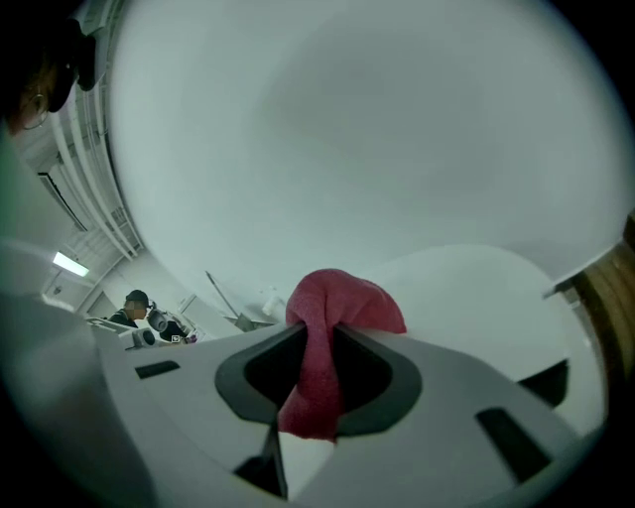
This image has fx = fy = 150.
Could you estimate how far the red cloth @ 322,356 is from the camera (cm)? 9.5
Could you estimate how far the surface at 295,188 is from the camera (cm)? 32.6
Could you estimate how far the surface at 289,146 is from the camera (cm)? 26.7
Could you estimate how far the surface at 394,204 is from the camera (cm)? 27.0
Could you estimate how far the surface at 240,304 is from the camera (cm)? 113.3
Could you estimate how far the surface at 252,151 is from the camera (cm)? 29.7
